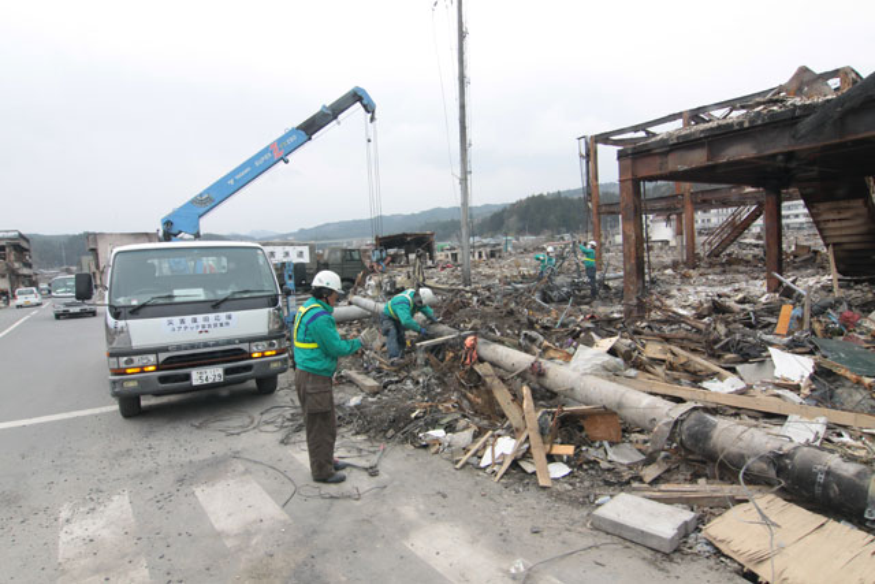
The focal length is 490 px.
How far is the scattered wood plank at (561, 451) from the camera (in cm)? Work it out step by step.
Edge pixels: (548, 449), (575, 450)
Physical size ~ 24.4 cm
Apparent size = sqrt((575 - 548)**2 + (450 - 449)**2) = 27 px
Distance = focal length * physical size / apparent size = 490 * 24.4 / 27 = 442.8 cm
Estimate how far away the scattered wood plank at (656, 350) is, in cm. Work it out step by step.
Edge pixels: (643, 349), (672, 354)
Physical size ~ 42.3 cm
Apparent size = sqrt((672 - 643)**2 + (354 - 349)**2) = 29 px
Distance = focal length * physical size / apparent size = 490 * 42.3 / 29 = 714.7 cm
